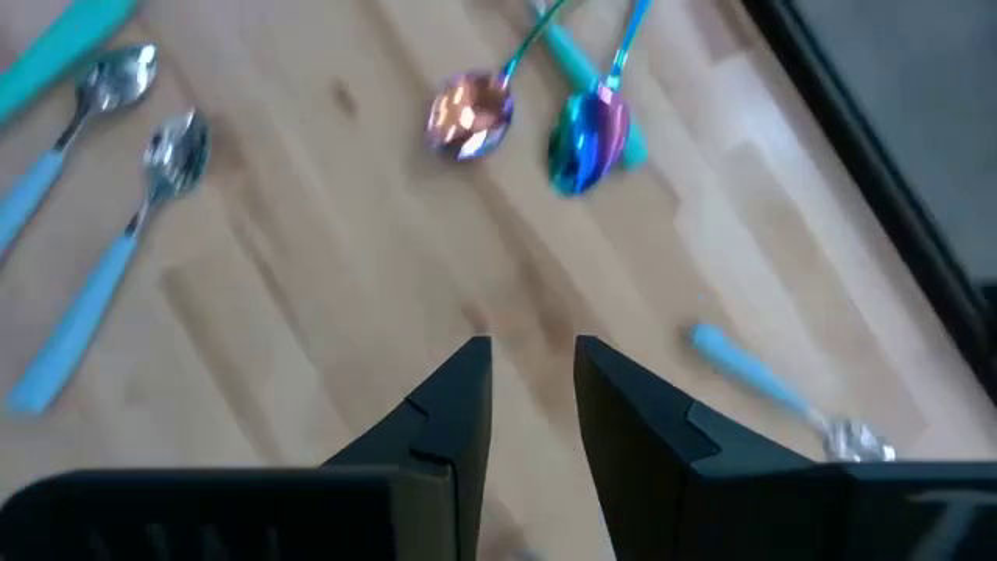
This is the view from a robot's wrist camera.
What's the horizontal direction, as seen in this image, that the thin iridescent spoon seen at 469,122 should be moved to line up with the gripper? right
If the teal-green handle seen at 78,39 were picked up and set down at the thin iridescent spoon seen at 469,122, which way would it have moved across the image: left or right? right
